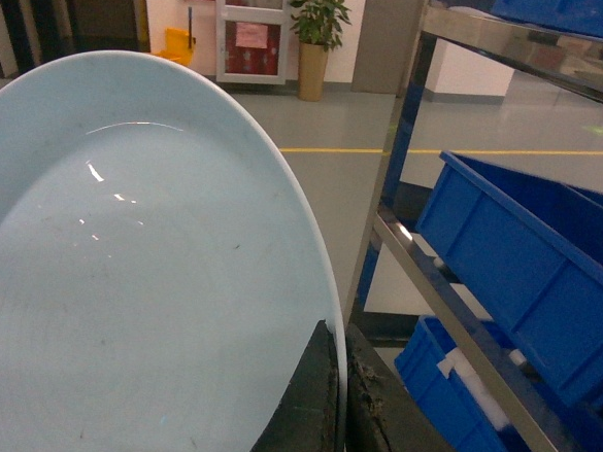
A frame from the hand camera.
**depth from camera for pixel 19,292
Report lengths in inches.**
5.6 in

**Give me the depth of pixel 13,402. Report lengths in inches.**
5.3 in

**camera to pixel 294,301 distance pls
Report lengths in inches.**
3.9 in

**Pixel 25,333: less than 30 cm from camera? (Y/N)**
Y

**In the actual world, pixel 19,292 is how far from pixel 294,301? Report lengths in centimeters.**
10.7 cm

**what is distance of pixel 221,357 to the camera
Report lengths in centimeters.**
11.3 cm

